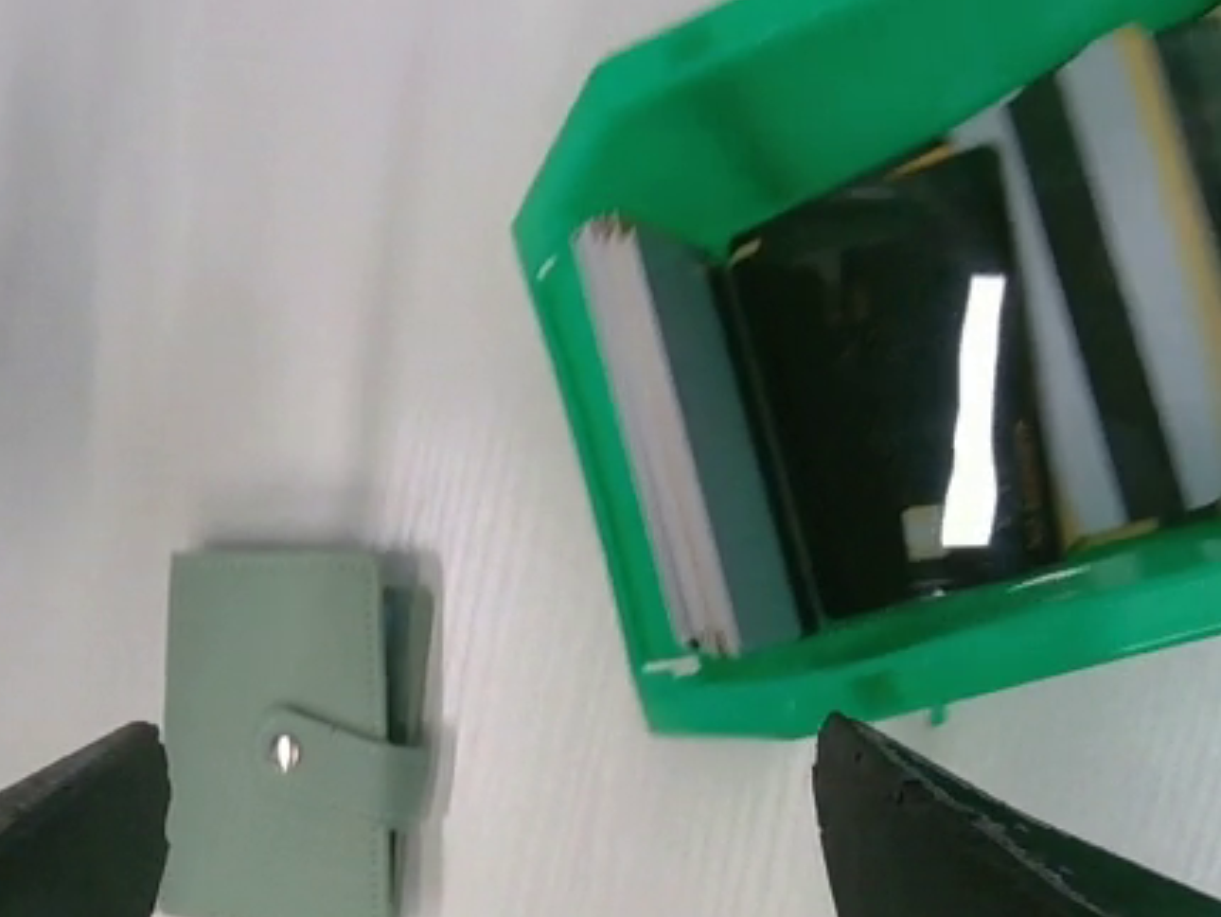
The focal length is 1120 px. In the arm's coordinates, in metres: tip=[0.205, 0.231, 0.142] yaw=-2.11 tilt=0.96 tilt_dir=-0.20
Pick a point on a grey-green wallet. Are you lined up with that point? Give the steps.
Grey-green wallet: at (299, 648)
Where the gripper would land, going straight down: (672, 702)
Gap right in the picture ≈ -0.111 m
Gap up in the picture ≈ 0.007 m
Picture right, in the arm's axes = (cos(yaw), sin(yaw)) = (cos(-2.11), sin(-2.11)) = (-0.513, -0.858)
Picture up, in the arm's axes = (-sin(yaw), cos(yaw)) = (0.858, -0.513)
Move = gap right × picture right + gap up × picture up = -0.111 × (-0.513, -0.858) + 0.007 × (0.858, -0.513) = (0.063, 0.092) m
New position = tip + move = (0.205, 0.231) + (0.063, 0.092) = (0.268, 0.323) m
Distance to move = √(0.063² + 0.092²) = 0.112 m
Lined up (within 0.02 m)? 0.112 ≥ 0.02, so no
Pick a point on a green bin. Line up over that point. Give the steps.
Green bin: at (739, 114)
Where the gripper would land, going straight down: (672, 702)
Gap right in the picture ≈ 0.016 m
Gap up in the picture ≈ 0.111 m
Picture right, in the arm's axes = (cos(yaw), sin(yaw)) = (cos(-2.11), sin(-2.11)) = (-0.513, -0.858)
Picture up, in the arm's axes = (-sin(yaw), cos(yaw)) = (0.858, -0.513)
Move = gap right × picture right + gap up × picture up = 0.016 × (-0.513, -0.858) + 0.111 × (0.858, -0.513) = (0.087, -0.071) m
New position = tip + move = (0.205, 0.231) + (0.087, -0.071) = (0.292, 0.160) m
Distance to move = √(0.087² + (-0.071)²) = 0.112 m
Lined up already (within 0.02 m)? 0.112 ≥ 0.02, so no
